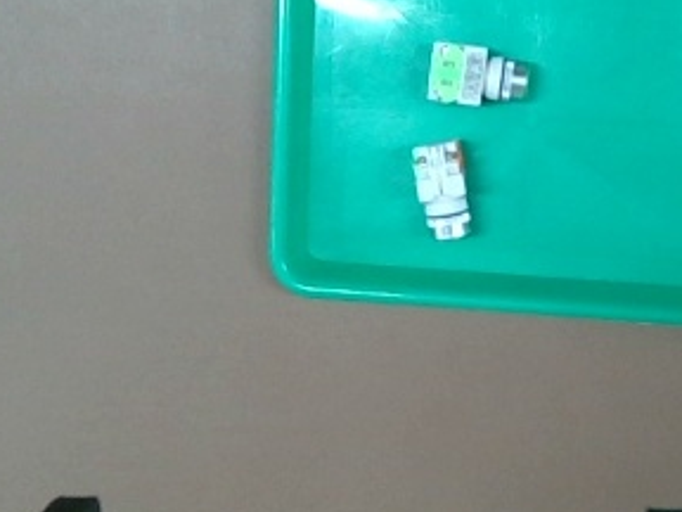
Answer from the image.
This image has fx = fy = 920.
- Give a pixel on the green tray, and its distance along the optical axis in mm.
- (x=661, y=133), 583 mm
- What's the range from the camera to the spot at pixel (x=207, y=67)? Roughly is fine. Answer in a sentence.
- The picture puts the spot at pixel (x=207, y=67) at a depth of 627 mm.
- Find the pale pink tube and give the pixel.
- I don't see any pale pink tube in this image.
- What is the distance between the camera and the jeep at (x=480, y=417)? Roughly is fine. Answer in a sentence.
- I don't see the jeep anywhere in the frame.
